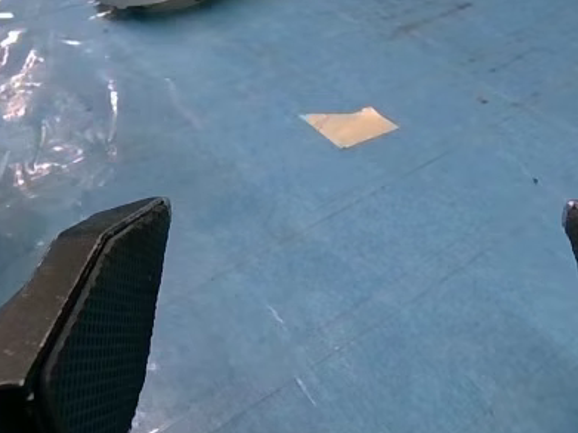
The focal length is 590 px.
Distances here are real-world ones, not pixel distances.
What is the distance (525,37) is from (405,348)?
0.18 meters

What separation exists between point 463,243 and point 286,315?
0.06 m

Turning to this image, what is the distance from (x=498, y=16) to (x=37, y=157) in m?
0.22

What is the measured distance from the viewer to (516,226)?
17.3 cm

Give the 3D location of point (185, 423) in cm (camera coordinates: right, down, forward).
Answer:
(-2.4, 4.9, 14.2)

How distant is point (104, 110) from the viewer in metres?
0.25

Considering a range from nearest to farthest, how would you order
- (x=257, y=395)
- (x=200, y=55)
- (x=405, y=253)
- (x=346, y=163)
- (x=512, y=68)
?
(x=257, y=395)
(x=405, y=253)
(x=346, y=163)
(x=512, y=68)
(x=200, y=55)

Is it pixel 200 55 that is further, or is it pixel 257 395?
pixel 200 55

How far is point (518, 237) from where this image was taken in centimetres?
17.0

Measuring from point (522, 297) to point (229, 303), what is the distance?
0.08 m

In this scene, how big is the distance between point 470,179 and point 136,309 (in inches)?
5.30

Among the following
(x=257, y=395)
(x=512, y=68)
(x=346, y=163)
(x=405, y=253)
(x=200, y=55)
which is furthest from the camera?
(x=200, y=55)

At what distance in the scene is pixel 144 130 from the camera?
0.23m

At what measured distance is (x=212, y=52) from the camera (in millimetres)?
280

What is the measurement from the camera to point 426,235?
0.17 m

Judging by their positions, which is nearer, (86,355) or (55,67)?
(86,355)

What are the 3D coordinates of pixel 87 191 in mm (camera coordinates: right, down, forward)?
(-72, -9, 210)

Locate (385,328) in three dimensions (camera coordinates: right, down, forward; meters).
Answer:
(0.025, 0.029, 0.153)

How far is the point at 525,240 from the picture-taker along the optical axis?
168mm

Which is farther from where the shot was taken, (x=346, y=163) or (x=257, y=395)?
(x=346, y=163)

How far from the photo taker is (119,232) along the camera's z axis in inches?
3.25

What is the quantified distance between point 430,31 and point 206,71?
0.11 meters

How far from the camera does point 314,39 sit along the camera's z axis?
277 mm
